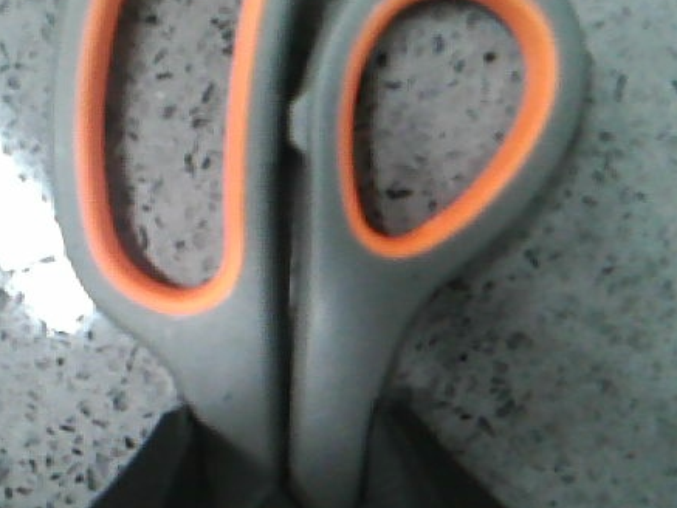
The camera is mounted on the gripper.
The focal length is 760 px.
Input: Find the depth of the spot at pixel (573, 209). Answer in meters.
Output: around 0.128 meters
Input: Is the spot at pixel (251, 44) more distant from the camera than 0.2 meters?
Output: no
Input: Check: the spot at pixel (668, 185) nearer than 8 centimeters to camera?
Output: no
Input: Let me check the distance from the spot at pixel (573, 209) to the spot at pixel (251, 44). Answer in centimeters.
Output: around 5.9 centimeters
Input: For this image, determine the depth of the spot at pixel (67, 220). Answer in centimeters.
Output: around 11.0 centimeters
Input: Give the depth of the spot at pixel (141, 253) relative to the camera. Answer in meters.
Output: around 0.119 meters
